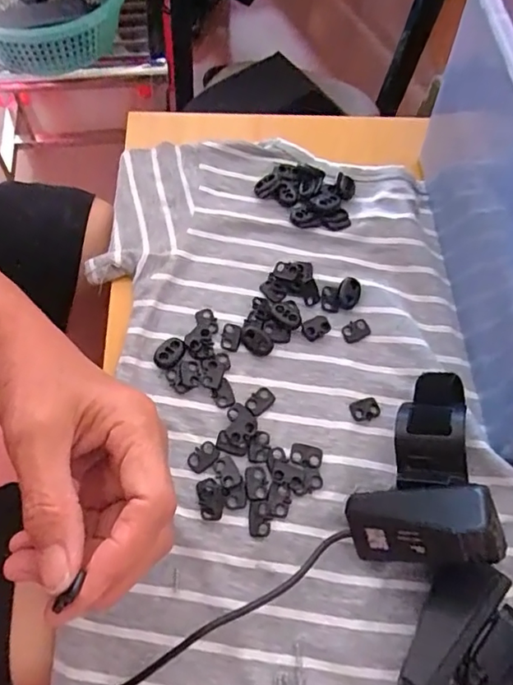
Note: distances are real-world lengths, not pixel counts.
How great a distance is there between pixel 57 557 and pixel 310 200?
0.910ft

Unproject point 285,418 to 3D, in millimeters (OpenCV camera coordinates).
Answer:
(17, 45, 319)

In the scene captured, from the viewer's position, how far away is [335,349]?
0.339 m

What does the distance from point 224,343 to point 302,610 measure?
152 millimetres

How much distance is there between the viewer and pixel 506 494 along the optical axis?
303 mm

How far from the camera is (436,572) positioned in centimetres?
28.8

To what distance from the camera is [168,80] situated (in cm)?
73.7

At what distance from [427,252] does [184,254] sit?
16.9 cm

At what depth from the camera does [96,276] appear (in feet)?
1.124

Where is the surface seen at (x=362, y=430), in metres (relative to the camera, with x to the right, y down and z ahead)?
(0.062, 0.051, 0.321)

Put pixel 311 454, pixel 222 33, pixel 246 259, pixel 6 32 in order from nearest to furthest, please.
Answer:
pixel 311 454
pixel 246 259
pixel 6 32
pixel 222 33

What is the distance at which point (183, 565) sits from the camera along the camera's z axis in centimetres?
28.2

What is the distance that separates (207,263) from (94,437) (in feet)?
0.543

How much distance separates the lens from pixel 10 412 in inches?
8.71

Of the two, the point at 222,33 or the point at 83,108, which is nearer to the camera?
the point at 222,33

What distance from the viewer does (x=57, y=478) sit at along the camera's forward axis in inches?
8.37

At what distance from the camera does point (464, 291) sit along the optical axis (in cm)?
36.4

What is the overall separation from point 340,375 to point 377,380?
0.075 ft

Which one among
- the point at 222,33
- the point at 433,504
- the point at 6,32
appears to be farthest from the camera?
the point at 222,33

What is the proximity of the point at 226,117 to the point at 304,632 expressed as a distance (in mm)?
361

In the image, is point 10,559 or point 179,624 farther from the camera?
point 179,624

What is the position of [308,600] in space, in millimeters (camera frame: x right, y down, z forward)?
(26, 131, 283)

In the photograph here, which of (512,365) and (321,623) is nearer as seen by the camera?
(321,623)
